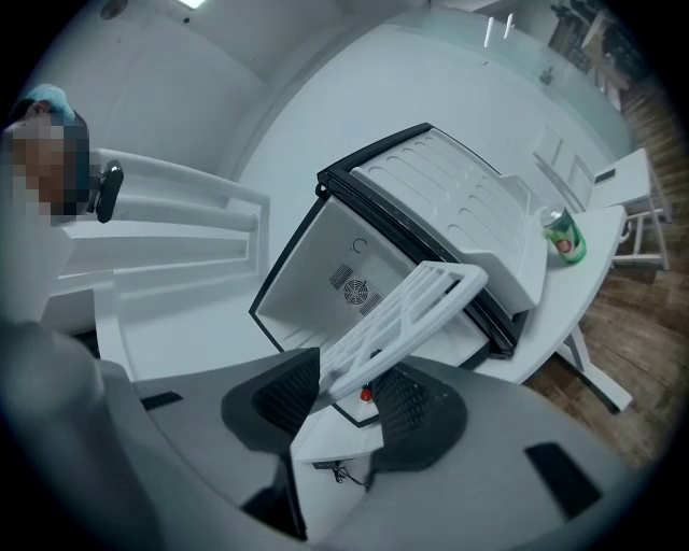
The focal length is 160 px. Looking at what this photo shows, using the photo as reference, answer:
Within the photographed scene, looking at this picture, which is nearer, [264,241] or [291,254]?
[291,254]

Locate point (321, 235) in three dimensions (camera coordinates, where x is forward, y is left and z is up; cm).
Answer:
(35.9, 4.8, 8.0)

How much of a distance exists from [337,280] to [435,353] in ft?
1.08

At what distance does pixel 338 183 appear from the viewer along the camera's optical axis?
26.0cm

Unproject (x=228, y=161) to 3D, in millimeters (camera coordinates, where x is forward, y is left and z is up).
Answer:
(1334, 1226, 1169)

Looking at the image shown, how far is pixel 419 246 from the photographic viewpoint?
232mm

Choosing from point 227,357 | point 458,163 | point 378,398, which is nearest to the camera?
point 378,398

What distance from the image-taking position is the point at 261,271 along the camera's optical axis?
107.6cm

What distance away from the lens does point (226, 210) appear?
0.90 metres

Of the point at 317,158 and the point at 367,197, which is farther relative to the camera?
the point at 317,158

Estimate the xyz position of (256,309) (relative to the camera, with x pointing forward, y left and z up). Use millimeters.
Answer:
(414, 240, -109)

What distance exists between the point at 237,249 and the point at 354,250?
1115 mm

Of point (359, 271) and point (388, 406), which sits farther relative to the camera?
point (359, 271)

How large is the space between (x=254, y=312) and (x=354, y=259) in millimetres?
322

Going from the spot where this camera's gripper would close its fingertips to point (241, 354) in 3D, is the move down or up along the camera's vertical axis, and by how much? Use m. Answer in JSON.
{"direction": "down", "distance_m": 0.358}

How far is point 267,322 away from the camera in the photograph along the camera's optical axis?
1.352 feet

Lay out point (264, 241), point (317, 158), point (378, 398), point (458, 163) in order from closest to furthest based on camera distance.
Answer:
point (378, 398)
point (458, 163)
point (317, 158)
point (264, 241)

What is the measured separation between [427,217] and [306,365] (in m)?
0.26

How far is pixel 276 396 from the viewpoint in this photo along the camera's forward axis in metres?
0.06

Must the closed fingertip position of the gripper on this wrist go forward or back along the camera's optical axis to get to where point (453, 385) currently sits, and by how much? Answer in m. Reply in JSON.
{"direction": "back", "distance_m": 0.054}

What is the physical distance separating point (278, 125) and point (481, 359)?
72.42 inches

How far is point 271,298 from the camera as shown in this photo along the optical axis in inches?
16.14

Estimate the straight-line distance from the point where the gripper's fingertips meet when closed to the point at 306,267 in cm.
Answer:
33.6

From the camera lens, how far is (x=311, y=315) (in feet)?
1.71

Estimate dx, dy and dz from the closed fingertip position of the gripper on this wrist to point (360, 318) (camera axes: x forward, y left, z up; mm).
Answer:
(351, -58, -86)

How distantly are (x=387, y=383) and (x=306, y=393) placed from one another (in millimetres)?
51

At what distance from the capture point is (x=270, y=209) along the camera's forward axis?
1.02 metres
